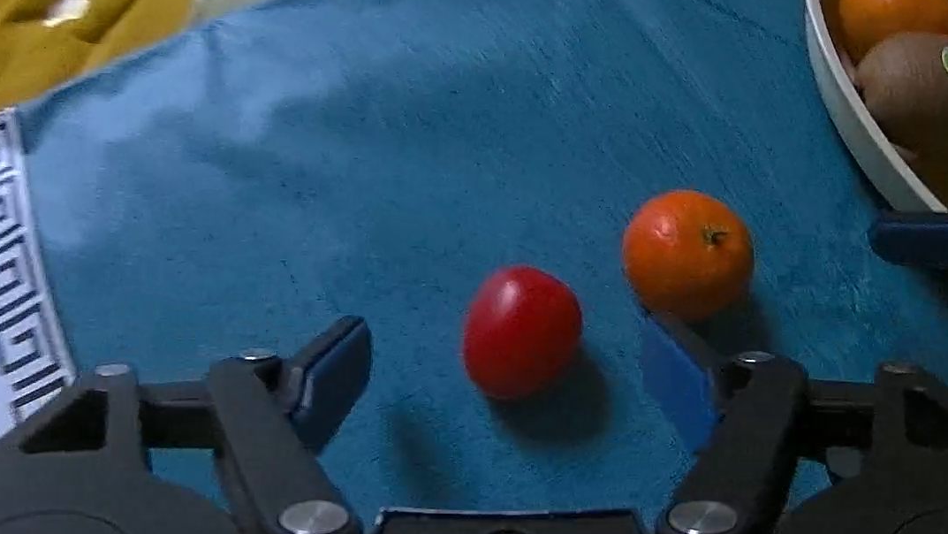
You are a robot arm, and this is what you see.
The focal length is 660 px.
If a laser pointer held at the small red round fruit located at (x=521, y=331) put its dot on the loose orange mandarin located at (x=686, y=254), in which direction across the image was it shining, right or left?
Right
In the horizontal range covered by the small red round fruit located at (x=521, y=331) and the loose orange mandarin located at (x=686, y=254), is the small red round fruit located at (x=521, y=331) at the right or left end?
Left
